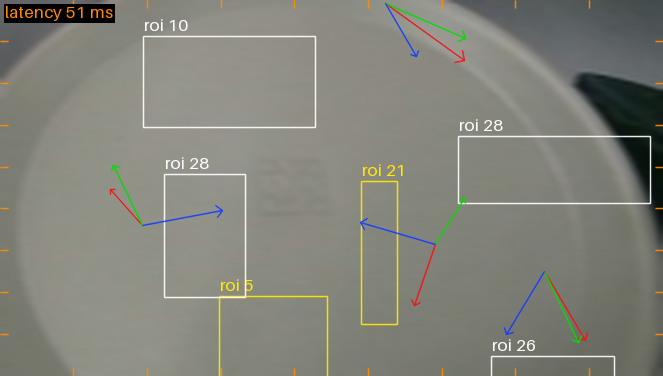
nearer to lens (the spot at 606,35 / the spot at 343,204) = spot at 343,204
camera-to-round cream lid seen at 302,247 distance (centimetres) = 7
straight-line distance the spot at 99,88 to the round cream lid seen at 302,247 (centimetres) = 3
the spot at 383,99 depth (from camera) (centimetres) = 8
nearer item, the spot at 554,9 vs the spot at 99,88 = spot at 99,88
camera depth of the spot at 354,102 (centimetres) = 8
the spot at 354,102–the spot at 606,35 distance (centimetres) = 14
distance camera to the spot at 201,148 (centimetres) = 8
